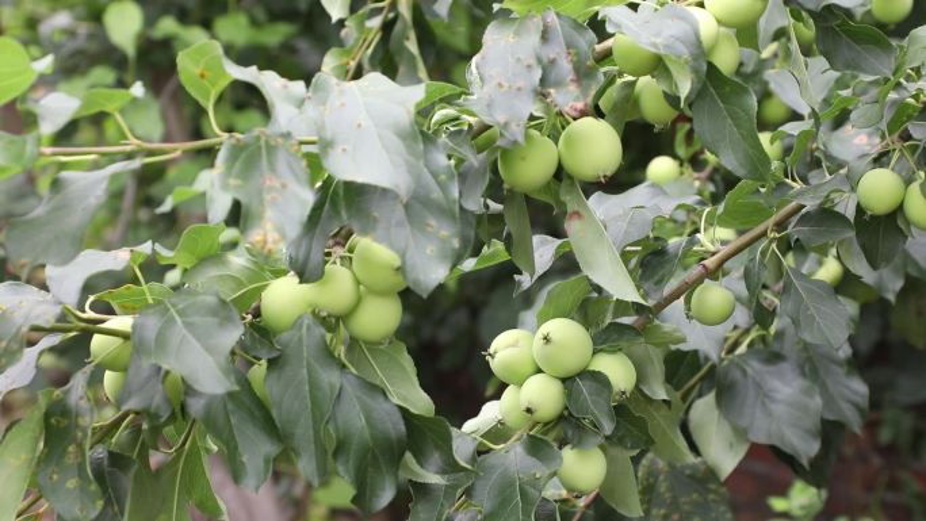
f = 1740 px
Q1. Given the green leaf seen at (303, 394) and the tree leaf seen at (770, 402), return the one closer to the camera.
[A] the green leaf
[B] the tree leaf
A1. A

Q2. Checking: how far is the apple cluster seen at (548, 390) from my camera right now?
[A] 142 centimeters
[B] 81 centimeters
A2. B

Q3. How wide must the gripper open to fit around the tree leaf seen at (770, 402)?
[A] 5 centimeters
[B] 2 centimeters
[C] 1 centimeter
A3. A

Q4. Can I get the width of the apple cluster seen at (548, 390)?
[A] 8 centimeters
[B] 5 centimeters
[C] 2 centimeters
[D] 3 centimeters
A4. A

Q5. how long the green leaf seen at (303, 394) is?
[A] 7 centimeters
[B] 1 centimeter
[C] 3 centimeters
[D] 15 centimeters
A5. A

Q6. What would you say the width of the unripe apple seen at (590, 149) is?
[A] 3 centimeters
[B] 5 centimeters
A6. A

